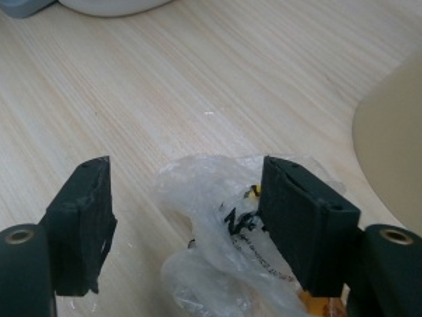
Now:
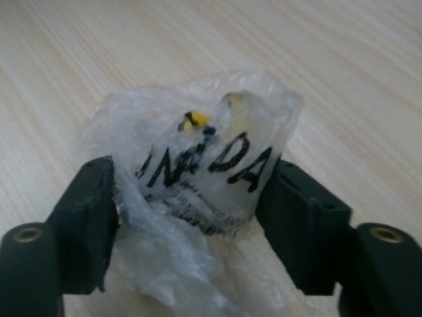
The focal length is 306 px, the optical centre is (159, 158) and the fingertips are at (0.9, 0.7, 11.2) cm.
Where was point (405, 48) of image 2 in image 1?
[317, 88]
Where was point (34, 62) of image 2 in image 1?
[23, 84]
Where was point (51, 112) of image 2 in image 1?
[36, 125]
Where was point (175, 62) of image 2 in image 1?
[139, 89]
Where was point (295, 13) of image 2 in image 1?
[235, 56]
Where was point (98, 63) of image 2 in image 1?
[77, 88]
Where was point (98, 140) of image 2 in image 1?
[74, 148]
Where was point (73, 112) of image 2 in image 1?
[54, 126]
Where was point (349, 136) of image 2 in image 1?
[271, 152]
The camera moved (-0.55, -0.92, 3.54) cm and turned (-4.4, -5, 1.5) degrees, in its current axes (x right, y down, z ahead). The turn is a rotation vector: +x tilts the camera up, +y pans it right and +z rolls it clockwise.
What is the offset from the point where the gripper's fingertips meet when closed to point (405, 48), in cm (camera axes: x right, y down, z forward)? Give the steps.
In image 1: (317, 88)
Lens distortion: small
Corrected for the turn = (317, 88) rotated by (4.4, 5, -1.5) degrees = (354, 54)
Parallax in x = 354 - 405 = -51 px
Pixels from centre = 354 - 159 = 195 px
Depth = (focal length × move right - pixels from centre × move ahead) / parallax = (306 × (-0.55) - 195 × 3.54) / (-51) = (-168.3 - 690.3) / (-51) = -858.6 / (-51) = 16.8 cm
Right of the camera ≈ 13.7 cm
Down from the camera ≈ -6.1 cm
From the fingertips = (right, down, depth) - fingertips = (13.7, -6.1, 16.8) - (0.9, 0.7, 11.2) = (12.8, -6.8, 5.6) cm
Between the fingers? no
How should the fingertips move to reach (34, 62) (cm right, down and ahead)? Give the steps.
In image 1: (23, 84)
Lens distortion: small
Corrected for the turn = (23, 84) rotated by (4.4, 5, -1.5) degrees = (49, 65)
Parallax in x = 49 - 34 = 15 px
Pixels from centre = 49 - 159 = -110 px
Depth = (focal length × move right - pixels from centre × move ahead) / parallax = (306 × (-0.55) - (-110) × 3.54) / 15 = (-168.3 - (-389.4)) / 15 = 221.1 / 15 = 14.7 cm
Right of the camera = (x - centre x) × depth / focal length = (34 - 159) × 14.7 / 306 = -6.0 cm
Down from the camera = (y - centre y) × depth / focal length = (62 - 158) × 14.7 / 306 = -4.6 cm
From the fingertips = (right, down, depth) - fingertips = (-6.0, -4.6, 14.7) - (0.9, 0.7, 11.2) = (-6.9, -5.3, 3.5) cm
Between the fingers? no
